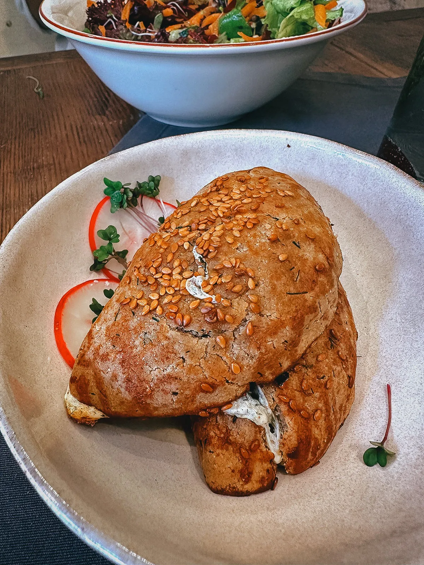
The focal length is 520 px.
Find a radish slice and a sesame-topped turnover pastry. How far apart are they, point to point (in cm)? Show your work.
Radish slice: at (77, 316), depth ≈ 23.0 cm
Sesame-topped turnover pastry: at (212, 303), depth ≈ 18.5 cm
Gap in the image plane ≈ 6.0 cm
Depth gap = 23.0 - 18.5 = 4.5 cm
Distance = sqrt(gap in the image plane^2 + depth gap^2) = sqrt(6.0^2 + 4.5^2) = 7.5 cm
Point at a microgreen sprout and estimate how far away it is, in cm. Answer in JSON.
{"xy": [380, 447], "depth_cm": 19.1}
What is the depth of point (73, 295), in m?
0.236
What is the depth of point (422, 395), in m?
0.204
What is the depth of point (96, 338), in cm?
19.4
